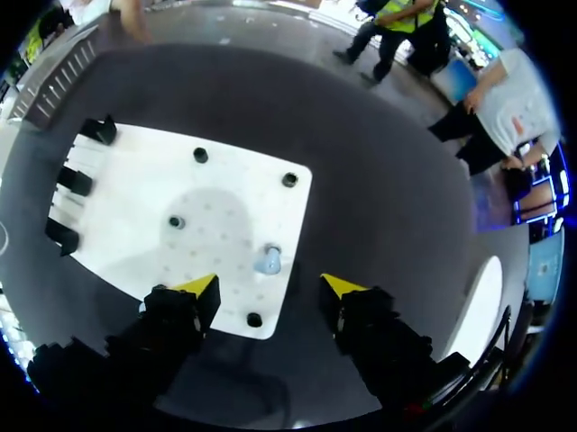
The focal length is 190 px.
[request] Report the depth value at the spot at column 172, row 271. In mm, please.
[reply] Estimated at 133 mm.
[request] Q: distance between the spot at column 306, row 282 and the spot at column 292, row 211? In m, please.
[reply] 0.063 m
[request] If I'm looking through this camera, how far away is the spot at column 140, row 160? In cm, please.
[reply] Depth: 14.3 cm.
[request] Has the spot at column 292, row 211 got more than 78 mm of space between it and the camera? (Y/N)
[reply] Y
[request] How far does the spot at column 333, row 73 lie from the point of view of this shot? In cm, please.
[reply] The camera is 21.2 cm from the spot at column 333, row 73.
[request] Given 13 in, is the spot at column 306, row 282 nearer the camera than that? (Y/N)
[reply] Y
